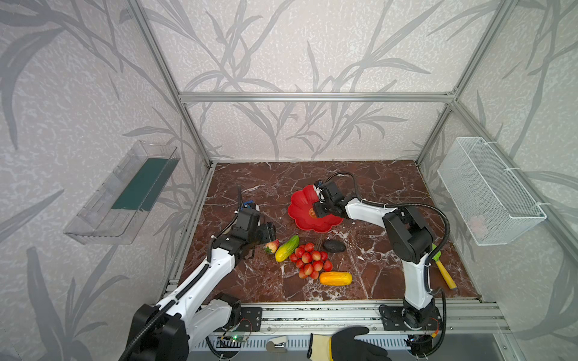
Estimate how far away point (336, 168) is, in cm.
121.8
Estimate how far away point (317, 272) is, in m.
0.822
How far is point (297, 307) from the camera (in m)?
0.788
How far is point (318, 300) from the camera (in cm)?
79.9
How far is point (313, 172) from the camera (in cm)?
119.5
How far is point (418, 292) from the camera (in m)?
0.613
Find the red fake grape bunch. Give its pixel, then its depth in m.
(308, 262), 0.831 m
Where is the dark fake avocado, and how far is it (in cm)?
(332, 246), 87.4 cm
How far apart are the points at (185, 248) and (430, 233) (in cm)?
92.2
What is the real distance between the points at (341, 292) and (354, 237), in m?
0.231
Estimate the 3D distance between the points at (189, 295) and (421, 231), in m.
0.550
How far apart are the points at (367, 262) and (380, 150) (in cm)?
63.2
